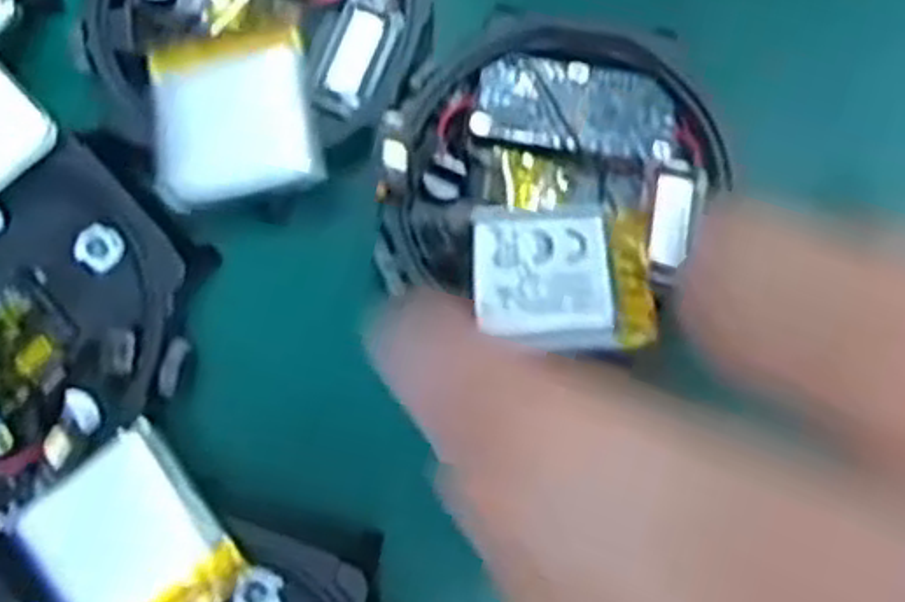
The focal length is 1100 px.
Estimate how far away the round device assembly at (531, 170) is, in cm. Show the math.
Opposite edges: (378, 188), (728, 188)
Actual size ~ 4.8 cm
Apparent size = 728 - 378 = 350 px
Distance from the camera = focal length * actual size / apparent size = 1100 * 4.8 / 350 = 15.1 cm
